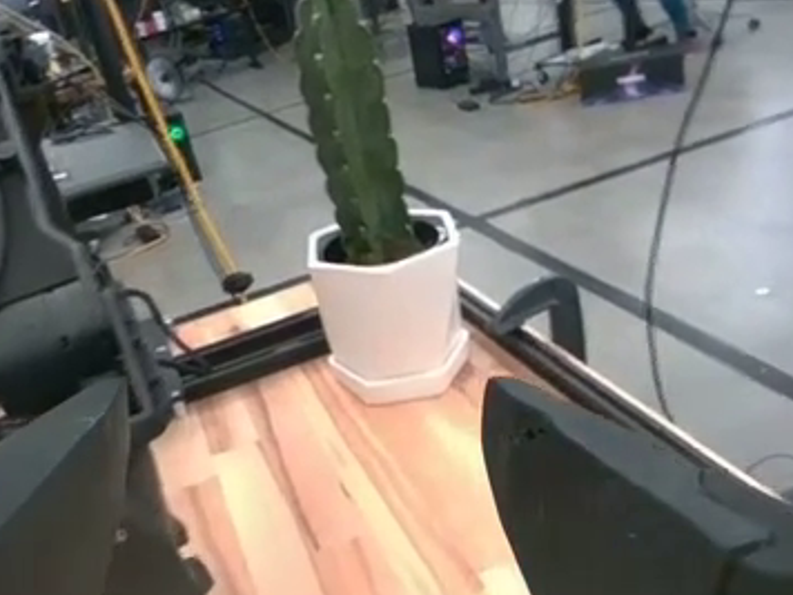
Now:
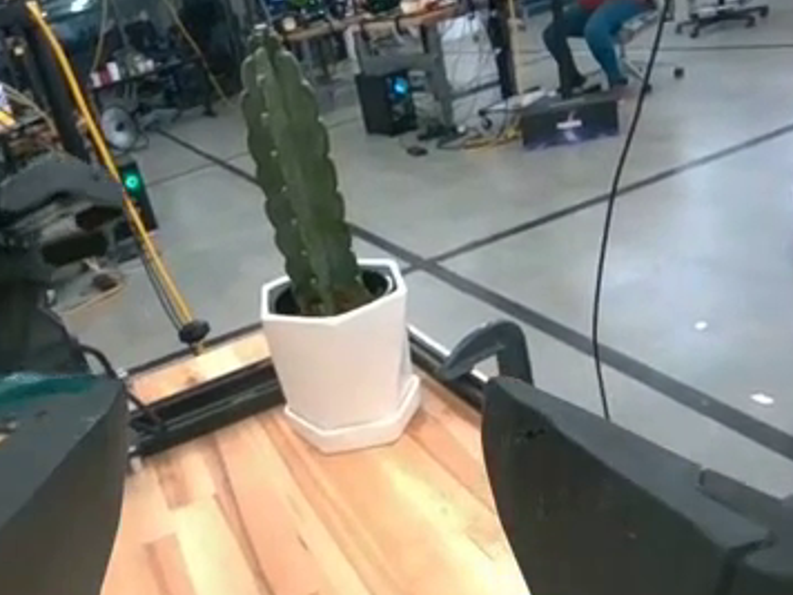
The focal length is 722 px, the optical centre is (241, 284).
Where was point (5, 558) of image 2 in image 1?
on the gripper
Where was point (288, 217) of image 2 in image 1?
[339, 163]
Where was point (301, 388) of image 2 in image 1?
[347, 338]
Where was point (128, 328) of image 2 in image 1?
[171, 278]
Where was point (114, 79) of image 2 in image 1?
[160, 28]
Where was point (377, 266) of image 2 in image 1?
[428, 216]
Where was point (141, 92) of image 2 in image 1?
[186, 42]
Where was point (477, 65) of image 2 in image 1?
[536, 16]
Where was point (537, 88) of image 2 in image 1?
[599, 40]
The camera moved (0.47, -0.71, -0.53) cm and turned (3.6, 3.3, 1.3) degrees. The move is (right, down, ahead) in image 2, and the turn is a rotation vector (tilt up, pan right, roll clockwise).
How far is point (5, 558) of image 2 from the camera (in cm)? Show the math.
In image 1: it moves with the camera, so can't triangulate
Depth by eye ≈ 6.2 cm
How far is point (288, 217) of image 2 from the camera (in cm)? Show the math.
In image 1: (339, 163)
Lens distortion: small
With the camera's turn undone = (339, 163) rotated by (-3.6, -3.3, -1.3) degrees = (294, 208)
Disparity in y = 208 - 217 = -9 px, too small to triangulate
Depth by eye ≈ 61.9 cm
